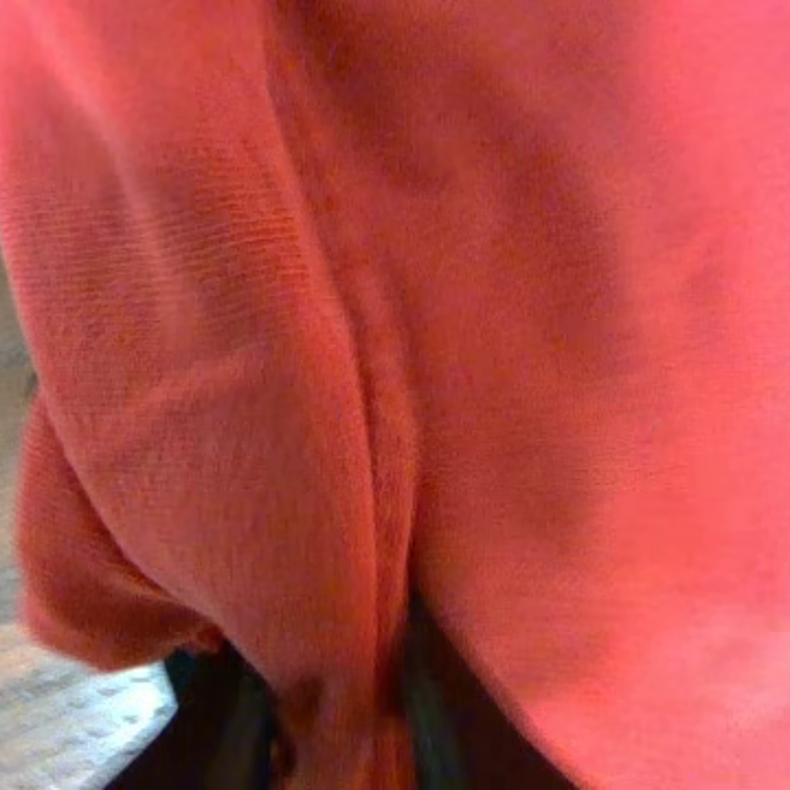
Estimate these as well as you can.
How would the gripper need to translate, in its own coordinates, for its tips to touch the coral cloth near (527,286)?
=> 2.8 centimetres right, 4.3 centimetres up, 2.7 centimetres forward
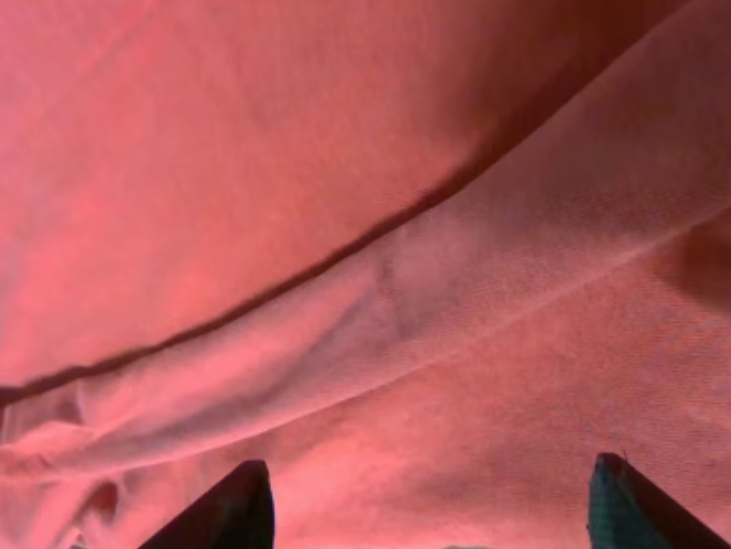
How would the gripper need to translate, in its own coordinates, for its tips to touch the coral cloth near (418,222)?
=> 0.2 centimetres left, 2.3 centimetres up, 6.9 centimetres forward
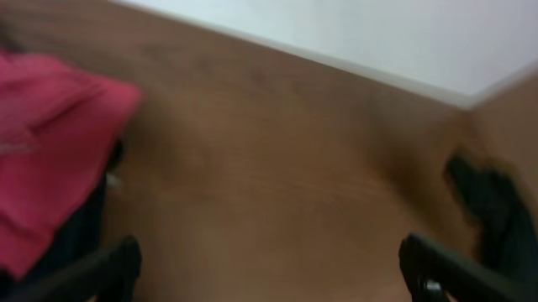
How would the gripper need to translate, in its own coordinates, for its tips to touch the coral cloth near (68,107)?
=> 17.0 centimetres left, 0.5 centimetres up, 14.8 centimetres forward
